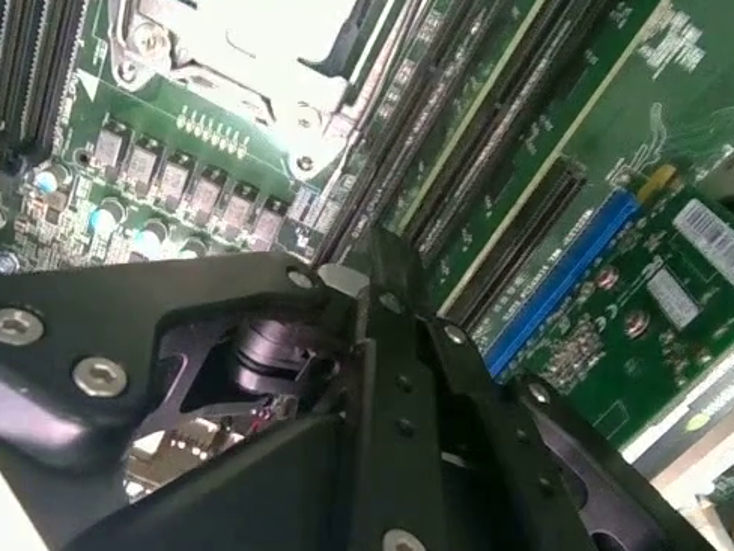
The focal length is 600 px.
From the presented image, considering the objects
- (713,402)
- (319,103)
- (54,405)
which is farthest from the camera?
(319,103)

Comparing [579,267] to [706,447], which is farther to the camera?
[706,447]

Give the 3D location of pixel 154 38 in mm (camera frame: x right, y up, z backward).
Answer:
(-57, 63, -158)

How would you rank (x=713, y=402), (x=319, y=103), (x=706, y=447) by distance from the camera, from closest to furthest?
(x=713, y=402) → (x=319, y=103) → (x=706, y=447)

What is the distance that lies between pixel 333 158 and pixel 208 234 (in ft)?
0.160

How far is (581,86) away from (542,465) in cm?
11.0

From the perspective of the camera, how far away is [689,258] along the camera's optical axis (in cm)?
13.9

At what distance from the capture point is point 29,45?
164mm

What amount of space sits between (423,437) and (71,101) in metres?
0.150

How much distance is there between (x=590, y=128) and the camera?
16.9 cm

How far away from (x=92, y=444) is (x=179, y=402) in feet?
0.102

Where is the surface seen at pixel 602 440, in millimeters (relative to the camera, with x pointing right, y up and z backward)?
(45, -31, -113)

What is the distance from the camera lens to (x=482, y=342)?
20.5cm

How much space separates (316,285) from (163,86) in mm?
88

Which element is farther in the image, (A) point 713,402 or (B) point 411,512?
(A) point 713,402

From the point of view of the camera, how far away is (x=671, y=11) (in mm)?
154

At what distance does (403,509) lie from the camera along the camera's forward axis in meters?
0.068

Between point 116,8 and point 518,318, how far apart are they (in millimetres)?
150

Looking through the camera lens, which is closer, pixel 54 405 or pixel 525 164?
pixel 54 405

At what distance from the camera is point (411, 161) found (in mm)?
175

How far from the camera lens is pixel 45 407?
0.206 ft

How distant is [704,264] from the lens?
0.439 ft

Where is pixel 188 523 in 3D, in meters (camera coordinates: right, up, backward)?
(-0.019, -0.026, -0.062)
